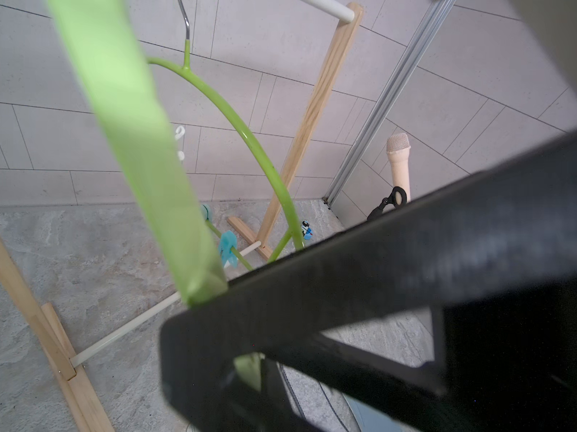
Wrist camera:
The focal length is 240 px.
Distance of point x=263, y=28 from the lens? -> about 49.0 cm
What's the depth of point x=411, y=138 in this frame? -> about 72.5 cm
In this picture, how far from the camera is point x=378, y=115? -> about 78.3 cm
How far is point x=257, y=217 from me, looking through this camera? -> about 68.9 cm
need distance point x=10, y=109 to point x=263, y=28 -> about 47.4 cm
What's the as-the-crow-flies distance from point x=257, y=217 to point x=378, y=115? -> about 46.6 cm
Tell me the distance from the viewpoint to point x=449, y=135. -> about 65.6 cm
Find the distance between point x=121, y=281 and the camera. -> about 40.9 cm
